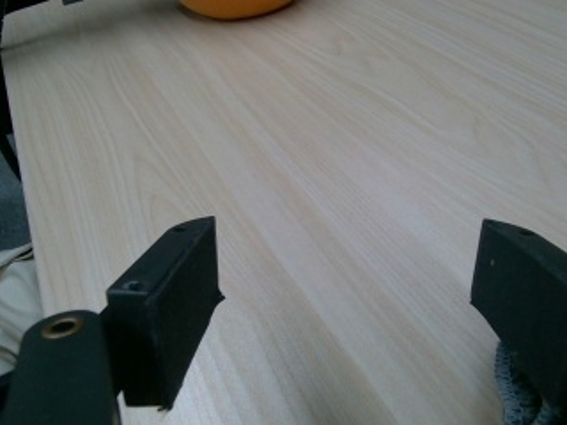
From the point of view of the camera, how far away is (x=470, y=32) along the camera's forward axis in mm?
285

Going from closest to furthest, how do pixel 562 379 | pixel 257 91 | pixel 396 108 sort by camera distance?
1. pixel 562 379
2. pixel 396 108
3. pixel 257 91

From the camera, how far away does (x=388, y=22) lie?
0.314 m

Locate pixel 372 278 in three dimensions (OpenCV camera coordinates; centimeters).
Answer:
(3.9, 2.9, 16.7)

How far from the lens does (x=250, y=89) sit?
0.922 feet

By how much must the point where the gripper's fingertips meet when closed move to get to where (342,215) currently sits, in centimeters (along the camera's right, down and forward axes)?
(1.4, -0.5, 8.1)

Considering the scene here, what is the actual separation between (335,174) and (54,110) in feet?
0.764

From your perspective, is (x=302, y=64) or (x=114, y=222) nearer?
(x=114, y=222)

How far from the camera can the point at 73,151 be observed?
266 mm

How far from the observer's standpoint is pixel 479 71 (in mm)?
251

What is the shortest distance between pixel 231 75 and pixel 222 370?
22.2 centimetres

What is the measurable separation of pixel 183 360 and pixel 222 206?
13.6cm

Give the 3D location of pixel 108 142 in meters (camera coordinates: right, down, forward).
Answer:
(-0.117, -0.047, 0.266)

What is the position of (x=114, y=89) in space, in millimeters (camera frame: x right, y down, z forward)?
(-133, -97, 312)

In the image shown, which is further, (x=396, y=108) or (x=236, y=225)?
(x=396, y=108)

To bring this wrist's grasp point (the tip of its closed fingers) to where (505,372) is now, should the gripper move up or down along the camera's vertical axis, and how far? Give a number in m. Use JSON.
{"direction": "down", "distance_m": 0.040}

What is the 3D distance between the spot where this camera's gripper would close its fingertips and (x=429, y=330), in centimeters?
6.9

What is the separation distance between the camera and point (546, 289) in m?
0.072

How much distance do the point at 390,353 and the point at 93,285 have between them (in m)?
0.141

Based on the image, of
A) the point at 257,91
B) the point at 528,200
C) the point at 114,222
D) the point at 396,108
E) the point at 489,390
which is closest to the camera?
the point at 489,390

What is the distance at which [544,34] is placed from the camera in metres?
0.268

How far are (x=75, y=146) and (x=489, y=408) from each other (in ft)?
0.916

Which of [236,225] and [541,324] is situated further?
[236,225]

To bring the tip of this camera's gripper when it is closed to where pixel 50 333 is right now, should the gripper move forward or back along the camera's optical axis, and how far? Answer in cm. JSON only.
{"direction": "back", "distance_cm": 4.8}

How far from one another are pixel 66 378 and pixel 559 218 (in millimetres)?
196

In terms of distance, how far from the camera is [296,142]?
9.23 inches

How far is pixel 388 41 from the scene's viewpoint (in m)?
0.294
